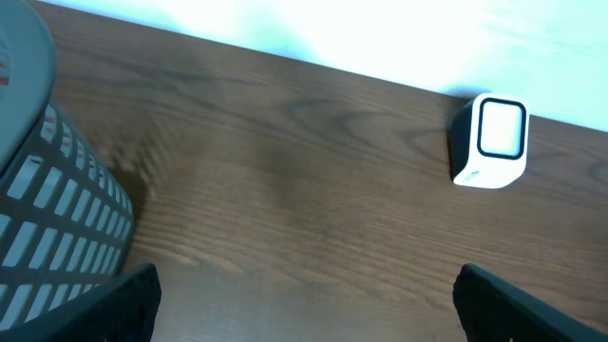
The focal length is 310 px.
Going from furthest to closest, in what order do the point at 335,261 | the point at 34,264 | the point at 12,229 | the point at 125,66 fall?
the point at 125,66 > the point at 335,261 > the point at 34,264 > the point at 12,229

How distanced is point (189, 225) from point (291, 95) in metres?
0.252

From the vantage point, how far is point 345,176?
46.1cm

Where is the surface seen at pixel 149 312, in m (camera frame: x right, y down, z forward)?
(-0.048, 0.043, 0.094)

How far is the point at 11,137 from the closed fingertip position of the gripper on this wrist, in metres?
0.155

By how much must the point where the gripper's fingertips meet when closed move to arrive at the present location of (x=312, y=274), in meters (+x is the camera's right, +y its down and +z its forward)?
(0.009, 0.101, 0.309)

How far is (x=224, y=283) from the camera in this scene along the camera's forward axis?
38.7cm

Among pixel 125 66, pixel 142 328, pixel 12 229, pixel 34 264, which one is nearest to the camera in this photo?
pixel 142 328

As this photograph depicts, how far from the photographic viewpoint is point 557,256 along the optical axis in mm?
458

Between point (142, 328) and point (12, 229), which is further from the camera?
point (12, 229)

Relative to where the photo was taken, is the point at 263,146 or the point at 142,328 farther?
the point at 263,146

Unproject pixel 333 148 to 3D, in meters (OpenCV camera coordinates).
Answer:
(0.043, -0.035, 0.476)

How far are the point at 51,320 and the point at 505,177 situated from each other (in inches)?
20.31

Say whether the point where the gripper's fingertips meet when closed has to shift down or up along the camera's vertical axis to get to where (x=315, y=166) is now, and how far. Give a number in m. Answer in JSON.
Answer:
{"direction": "up", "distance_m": 0.041}

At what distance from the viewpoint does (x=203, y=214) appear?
41.5 cm

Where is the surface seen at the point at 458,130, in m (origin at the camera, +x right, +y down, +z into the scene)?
(0.236, -0.063, 0.477)

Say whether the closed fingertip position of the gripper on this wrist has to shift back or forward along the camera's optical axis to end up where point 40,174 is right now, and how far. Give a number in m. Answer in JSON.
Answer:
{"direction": "forward", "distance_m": 0.094}

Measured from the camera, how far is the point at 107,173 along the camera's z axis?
304 mm

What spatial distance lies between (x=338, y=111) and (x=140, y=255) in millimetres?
351

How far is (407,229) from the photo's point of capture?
0.443m

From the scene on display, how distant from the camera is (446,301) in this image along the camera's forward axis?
1.354 ft

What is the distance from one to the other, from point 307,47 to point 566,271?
52.1 centimetres

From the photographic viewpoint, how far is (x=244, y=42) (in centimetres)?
51.7

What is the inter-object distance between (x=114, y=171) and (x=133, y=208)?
0.201 feet

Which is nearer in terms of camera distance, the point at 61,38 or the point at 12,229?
the point at 12,229

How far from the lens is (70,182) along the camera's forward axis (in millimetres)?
223

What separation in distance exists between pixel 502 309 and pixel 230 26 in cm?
52.2
